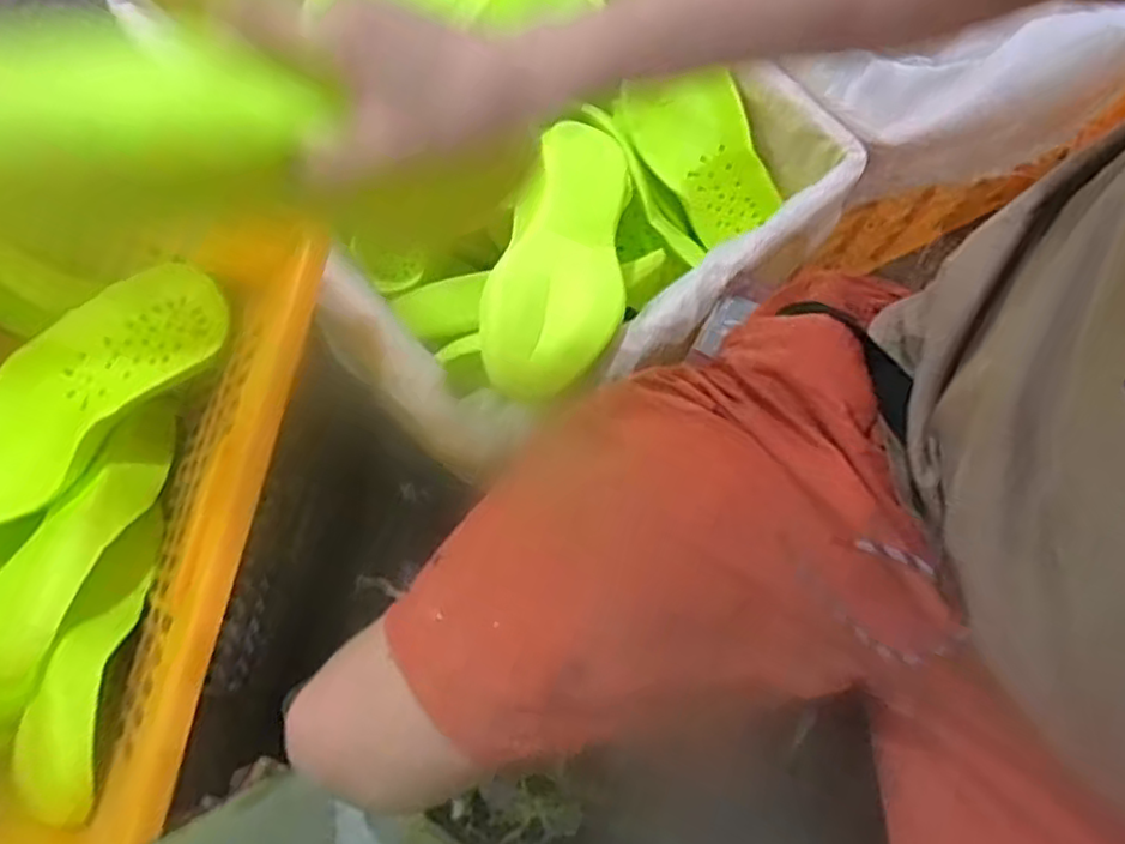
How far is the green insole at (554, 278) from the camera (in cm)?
69.9
